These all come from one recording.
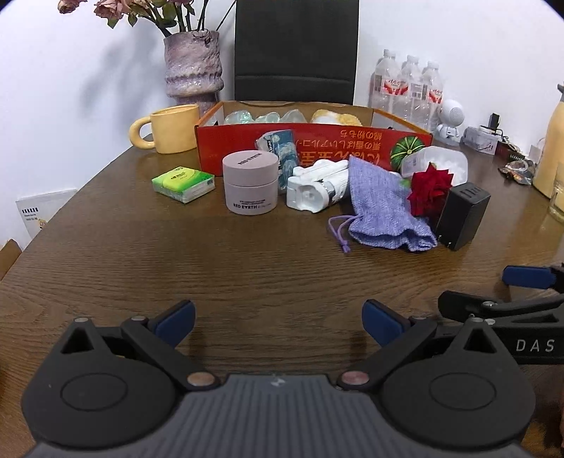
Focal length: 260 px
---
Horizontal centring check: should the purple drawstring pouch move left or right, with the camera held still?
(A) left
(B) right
A
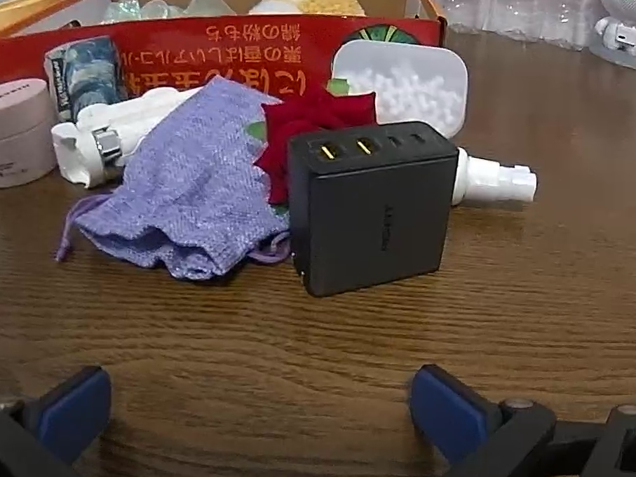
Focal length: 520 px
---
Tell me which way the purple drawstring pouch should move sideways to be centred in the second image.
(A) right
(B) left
A
